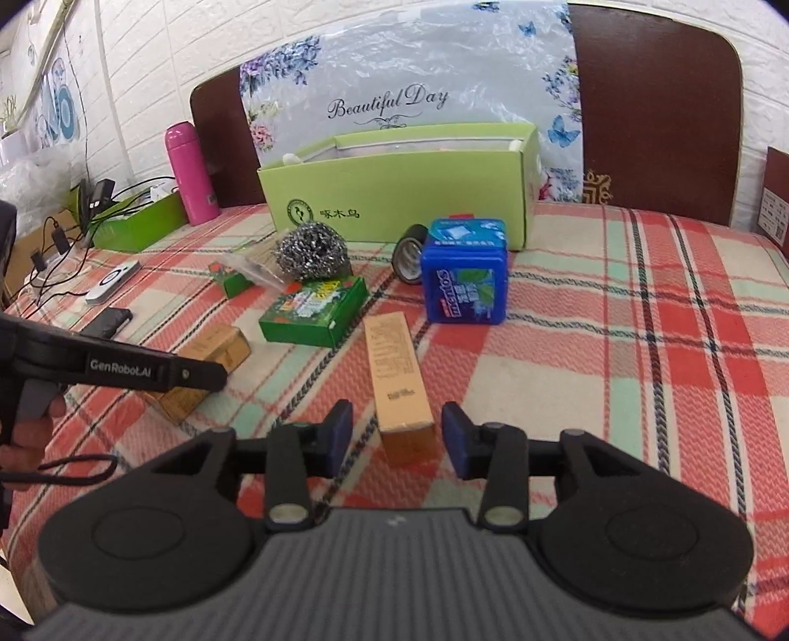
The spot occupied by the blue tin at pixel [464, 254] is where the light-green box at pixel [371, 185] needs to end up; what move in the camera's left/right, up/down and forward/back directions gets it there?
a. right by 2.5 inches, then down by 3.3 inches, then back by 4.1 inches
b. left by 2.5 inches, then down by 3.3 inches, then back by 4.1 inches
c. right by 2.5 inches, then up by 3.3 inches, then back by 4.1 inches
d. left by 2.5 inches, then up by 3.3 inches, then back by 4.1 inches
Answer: a. right by 2.5 inches, then down by 3.3 inches, then back by 4.1 inches
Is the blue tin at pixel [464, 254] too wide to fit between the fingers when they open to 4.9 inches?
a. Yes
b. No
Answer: b. No
